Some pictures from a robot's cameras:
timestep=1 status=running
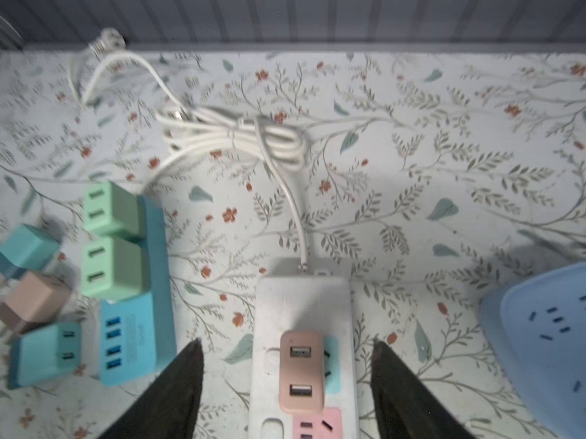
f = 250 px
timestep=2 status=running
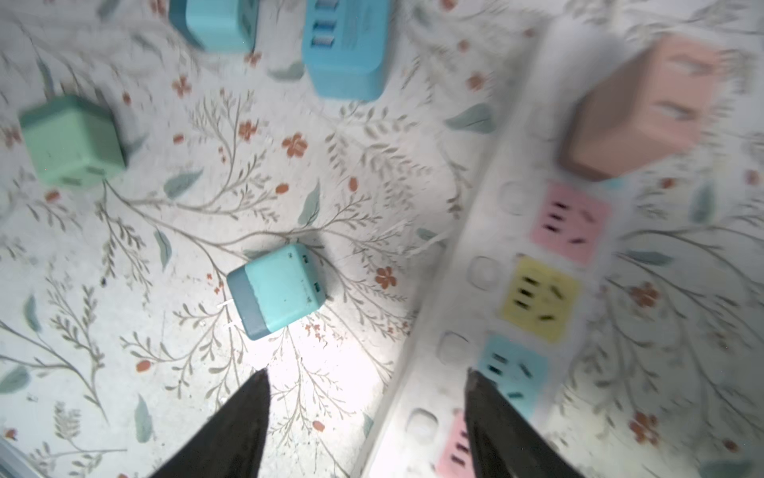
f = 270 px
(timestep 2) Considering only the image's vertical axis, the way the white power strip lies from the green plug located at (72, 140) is down.
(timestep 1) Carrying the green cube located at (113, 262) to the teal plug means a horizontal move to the left in the frame.
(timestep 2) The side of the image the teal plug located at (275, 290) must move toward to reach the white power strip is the right.
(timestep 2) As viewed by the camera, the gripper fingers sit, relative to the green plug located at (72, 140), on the right.
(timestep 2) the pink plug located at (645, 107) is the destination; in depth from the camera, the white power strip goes closer
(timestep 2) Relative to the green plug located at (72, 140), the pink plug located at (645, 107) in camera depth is closer.
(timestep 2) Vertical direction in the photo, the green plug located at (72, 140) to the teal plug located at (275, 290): down.
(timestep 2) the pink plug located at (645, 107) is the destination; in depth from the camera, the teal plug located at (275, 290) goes closer
